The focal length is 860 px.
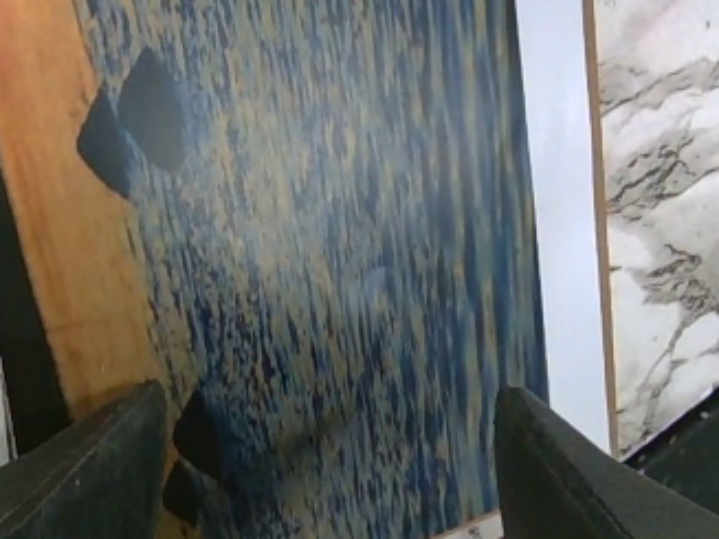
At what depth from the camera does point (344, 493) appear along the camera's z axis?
0.174 metres

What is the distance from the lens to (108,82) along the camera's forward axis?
13.8 centimetres

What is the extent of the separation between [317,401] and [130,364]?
37mm

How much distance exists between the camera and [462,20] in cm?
16.3

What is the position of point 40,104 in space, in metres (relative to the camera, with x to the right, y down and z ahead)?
(-0.049, -0.025, 0.134)

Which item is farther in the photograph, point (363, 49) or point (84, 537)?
point (363, 49)

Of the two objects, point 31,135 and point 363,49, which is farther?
point 363,49

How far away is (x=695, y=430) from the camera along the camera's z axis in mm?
220

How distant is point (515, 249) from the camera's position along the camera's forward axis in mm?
179

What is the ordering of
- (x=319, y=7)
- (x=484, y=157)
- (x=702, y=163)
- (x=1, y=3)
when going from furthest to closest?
(x=702, y=163), (x=484, y=157), (x=319, y=7), (x=1, y=3)

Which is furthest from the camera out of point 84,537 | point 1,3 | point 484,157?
point 484,157

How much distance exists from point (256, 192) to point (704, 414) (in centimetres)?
13.7

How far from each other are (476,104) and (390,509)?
3.33 inches

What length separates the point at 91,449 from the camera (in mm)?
112

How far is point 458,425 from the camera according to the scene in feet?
0.597

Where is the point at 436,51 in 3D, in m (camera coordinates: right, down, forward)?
(0.014, -0.041, 0.162)

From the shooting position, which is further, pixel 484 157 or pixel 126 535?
pixel 484 157

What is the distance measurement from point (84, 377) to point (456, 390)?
76 millimetres

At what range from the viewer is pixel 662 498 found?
95 millimetres

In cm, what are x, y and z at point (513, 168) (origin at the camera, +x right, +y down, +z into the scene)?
(3.1, -2.0, 17.5)

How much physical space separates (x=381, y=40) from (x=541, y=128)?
0.132ft

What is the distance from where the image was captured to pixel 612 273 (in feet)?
0.640

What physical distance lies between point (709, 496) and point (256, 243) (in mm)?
149
